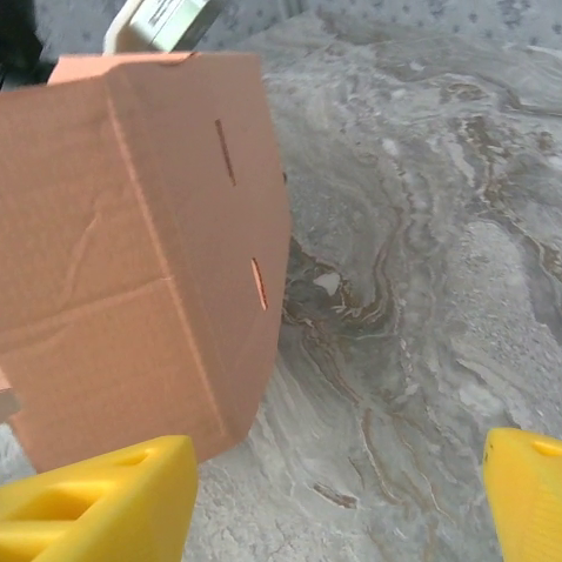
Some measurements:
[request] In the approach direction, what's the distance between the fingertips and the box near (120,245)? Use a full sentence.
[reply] The forward distance from the fingertips along the gripper's pointing direction to the box near (120,245) is 0.028 m.
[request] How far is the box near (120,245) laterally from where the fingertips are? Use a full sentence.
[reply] The lateral shift required before the jaws line up with the box near (120,245) is 0.050 m left.
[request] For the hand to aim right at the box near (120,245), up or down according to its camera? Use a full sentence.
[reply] From the wrist cam's viewpoint, getting the tool on the box near (120,245) means going up.
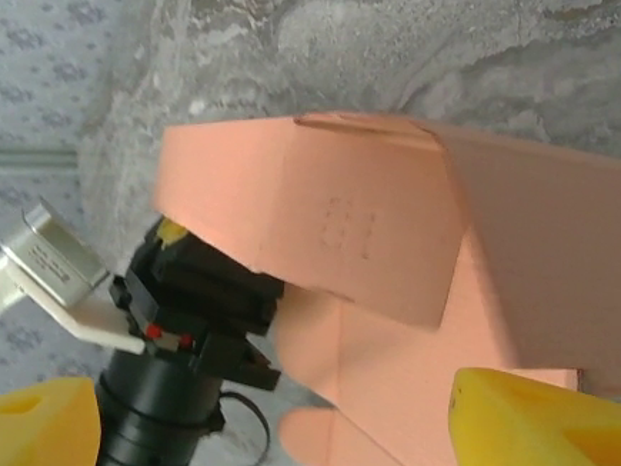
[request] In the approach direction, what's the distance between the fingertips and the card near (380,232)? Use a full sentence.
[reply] The forward distance from the fingertips along the gripper's pointing direction to the card near (380,232) is 0.036 m.
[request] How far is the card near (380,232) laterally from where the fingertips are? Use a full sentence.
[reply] The lateral shift required before the jaws line up with the card near (380,232) is 0.024 m right.
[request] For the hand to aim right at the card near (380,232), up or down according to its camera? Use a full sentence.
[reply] From the wrist cam's viewpoint, getting the tool on the card near (380,232) means going up.
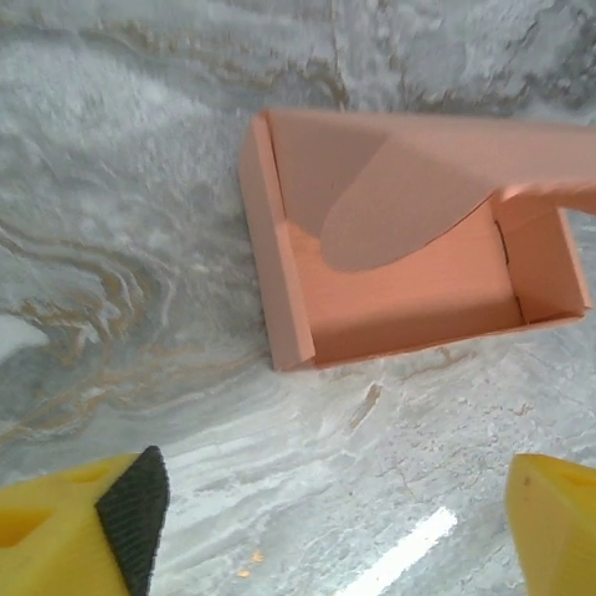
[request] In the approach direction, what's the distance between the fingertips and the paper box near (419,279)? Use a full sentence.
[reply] The forward distance from the fingertips along the gripper's pointing direction to the paper box near (419,279) is 0.163 m.
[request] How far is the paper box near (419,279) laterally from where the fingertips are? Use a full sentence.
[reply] The lateral shift required before the jaws line up with the paper box near (419,279) is 0.045 m right.
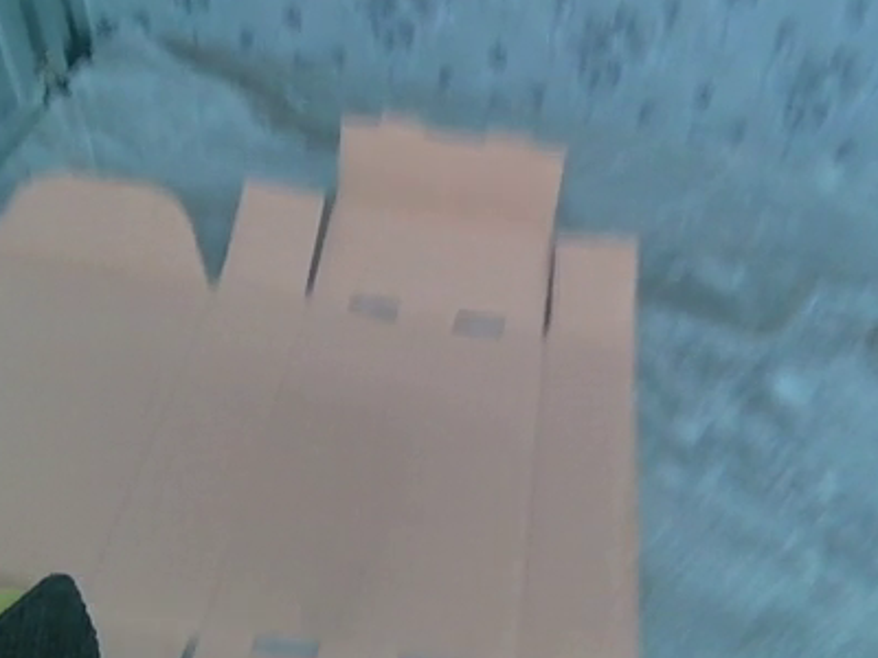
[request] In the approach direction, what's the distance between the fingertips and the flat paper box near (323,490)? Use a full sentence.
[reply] The forward distance from the fingertips along the gripper's pointing direction to the flat paper box near (323,490) is 0.183 m.
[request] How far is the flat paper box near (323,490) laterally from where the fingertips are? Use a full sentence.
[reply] The lateral shift required before the jaws line up with the flat paper box near (323,490) is 0.062 m left.
